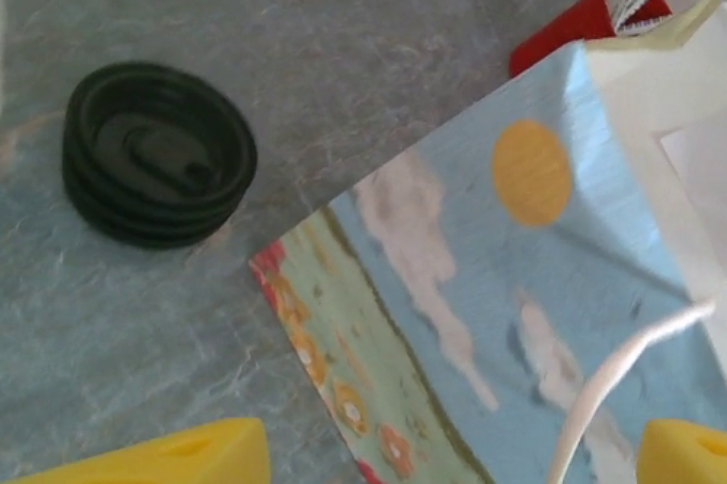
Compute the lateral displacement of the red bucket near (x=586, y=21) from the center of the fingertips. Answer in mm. 104 millimetres to the right.
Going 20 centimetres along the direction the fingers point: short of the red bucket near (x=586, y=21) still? Yep.
